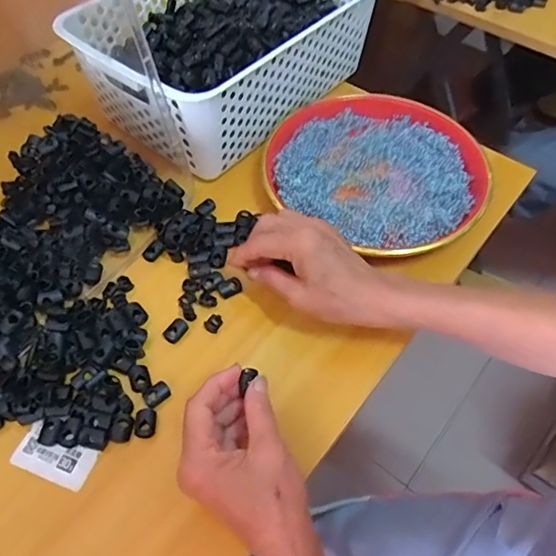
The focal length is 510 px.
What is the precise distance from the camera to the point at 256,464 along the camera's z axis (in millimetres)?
309

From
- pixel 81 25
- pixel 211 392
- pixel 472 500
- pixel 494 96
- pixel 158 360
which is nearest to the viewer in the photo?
pixel 211 392

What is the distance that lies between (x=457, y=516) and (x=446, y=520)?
1.0 centimetres

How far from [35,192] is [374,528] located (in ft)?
1.48

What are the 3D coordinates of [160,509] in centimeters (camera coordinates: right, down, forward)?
(-8.2, 16.2, 35.4)

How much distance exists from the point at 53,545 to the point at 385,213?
37.8cm

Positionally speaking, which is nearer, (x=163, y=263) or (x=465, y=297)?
(x=465, y=297)

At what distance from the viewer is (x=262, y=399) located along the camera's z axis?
1.115 feet

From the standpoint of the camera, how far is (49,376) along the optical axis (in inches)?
15.59

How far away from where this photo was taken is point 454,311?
36.9cm

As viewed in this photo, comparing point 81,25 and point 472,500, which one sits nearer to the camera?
point 472,500

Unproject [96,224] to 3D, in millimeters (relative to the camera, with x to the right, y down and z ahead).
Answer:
(-170, -50, 474)

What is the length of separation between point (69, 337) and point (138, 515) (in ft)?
0.49

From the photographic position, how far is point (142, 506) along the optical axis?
1.158 ft

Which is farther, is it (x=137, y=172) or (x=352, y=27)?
(x=352, y=27)

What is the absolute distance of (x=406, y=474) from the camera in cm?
84.8

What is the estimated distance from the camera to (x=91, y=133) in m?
0.49

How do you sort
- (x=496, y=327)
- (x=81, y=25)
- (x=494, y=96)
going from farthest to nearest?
(x=494, y=96) → (x=81, y=25) → (x=496, y=327)

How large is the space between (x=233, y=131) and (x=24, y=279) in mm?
232

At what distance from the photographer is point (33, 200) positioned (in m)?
0.48

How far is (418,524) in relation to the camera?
45.7 cm

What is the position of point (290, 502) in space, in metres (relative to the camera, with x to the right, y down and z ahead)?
(0.007, 0.134, 0.302)

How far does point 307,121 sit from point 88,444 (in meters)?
0.38
